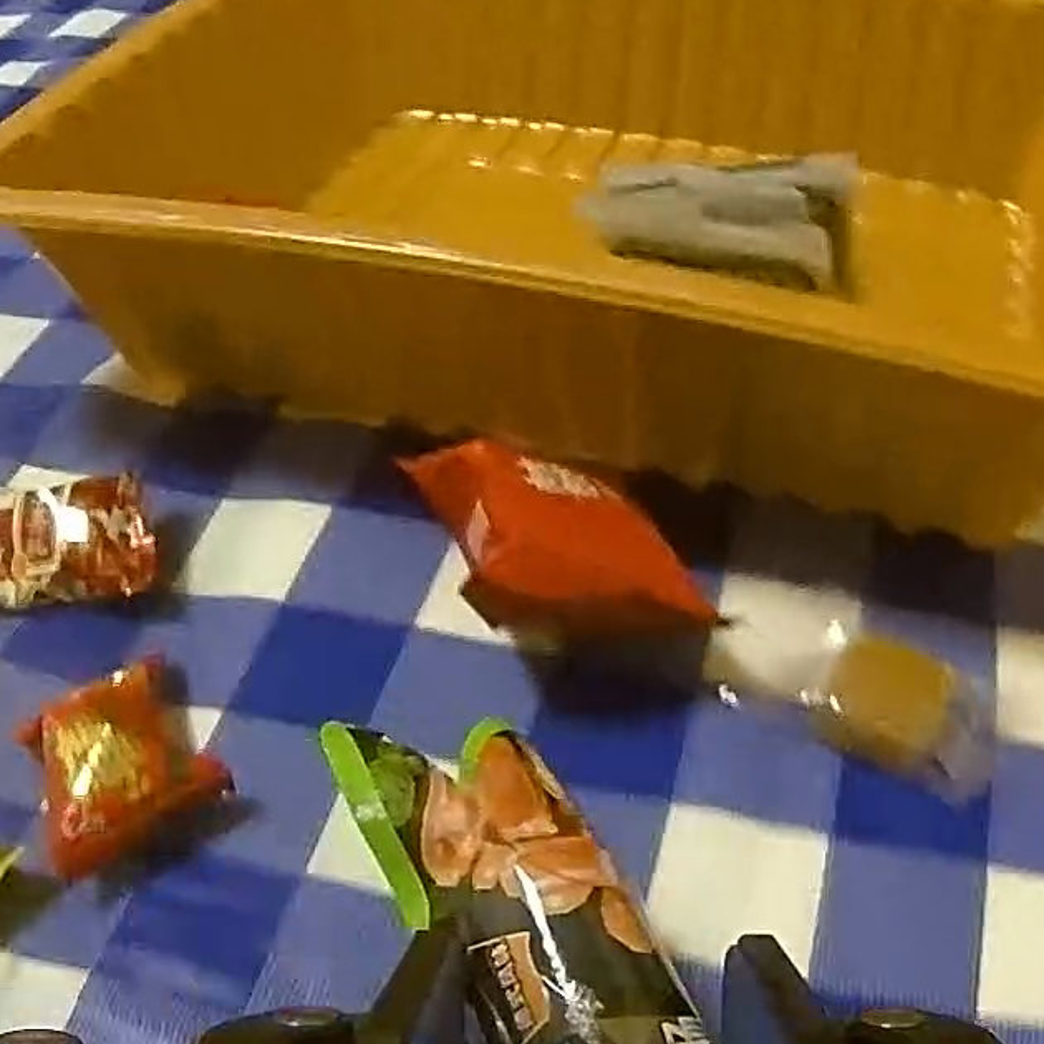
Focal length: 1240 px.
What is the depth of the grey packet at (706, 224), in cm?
21.1
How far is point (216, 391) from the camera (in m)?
0.282
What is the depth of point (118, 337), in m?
0.270
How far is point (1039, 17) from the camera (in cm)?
30.8
